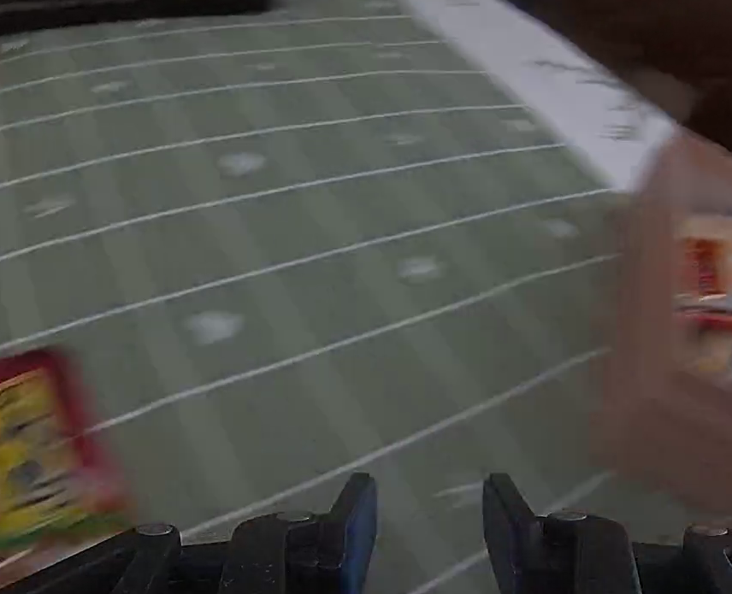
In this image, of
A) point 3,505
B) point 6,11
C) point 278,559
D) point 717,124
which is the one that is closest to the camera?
point 278,559

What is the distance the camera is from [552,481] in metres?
0.231

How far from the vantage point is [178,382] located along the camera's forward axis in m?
0.225

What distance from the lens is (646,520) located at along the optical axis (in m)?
0.226

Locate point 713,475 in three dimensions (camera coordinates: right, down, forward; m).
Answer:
(0.140, 0.072, 0.226)

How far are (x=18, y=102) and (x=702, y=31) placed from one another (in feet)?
3.107

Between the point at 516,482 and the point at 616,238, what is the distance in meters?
0.183

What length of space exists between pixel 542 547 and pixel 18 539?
148mm

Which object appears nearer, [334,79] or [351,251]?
[351,251]

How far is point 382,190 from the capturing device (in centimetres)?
32.7

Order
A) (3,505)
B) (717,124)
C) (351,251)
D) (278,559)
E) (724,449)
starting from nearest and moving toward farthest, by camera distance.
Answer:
(278,559) < (3,505) < (724,449) < (351,251) < (717,124)

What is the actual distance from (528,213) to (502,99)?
0.421ft

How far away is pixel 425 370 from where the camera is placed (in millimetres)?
253

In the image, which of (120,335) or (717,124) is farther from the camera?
(717,124)

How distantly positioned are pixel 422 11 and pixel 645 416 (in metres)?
0.413

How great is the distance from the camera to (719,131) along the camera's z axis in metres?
0.889

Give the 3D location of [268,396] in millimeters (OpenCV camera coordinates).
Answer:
(-36, 36, 230)

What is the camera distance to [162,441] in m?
0.208

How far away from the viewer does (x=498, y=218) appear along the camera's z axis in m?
0.333

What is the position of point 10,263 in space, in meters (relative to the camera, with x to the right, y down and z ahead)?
(-0.151, -0.016, 0.243)

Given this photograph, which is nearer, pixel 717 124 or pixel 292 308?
pixel 292 308

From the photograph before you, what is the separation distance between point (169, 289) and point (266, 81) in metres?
0.178

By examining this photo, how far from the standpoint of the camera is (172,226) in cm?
27.6
